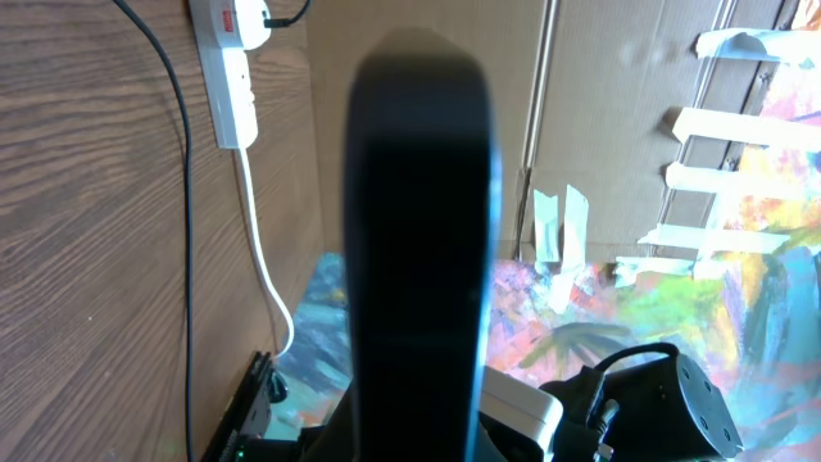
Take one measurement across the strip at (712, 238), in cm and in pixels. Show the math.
Real size ≈ 31.1 cm
Edges: (647, 233), (779, 245)
Apparent size = √((779 − 647)² + (245 − 233)²) = 133 px
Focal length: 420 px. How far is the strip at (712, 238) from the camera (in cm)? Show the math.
Distance = focal length × real size ÷ apparent size = 420 × 31.1 ÷ 133 = 98.2 cm
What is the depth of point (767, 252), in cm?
95.5
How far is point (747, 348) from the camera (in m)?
1.08
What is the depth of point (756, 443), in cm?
122.0
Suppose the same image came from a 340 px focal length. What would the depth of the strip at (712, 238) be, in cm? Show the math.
Distance = focal length × real size ÷ apparent size = 340 × 31.1 ÷ 133 = 79.5 cm
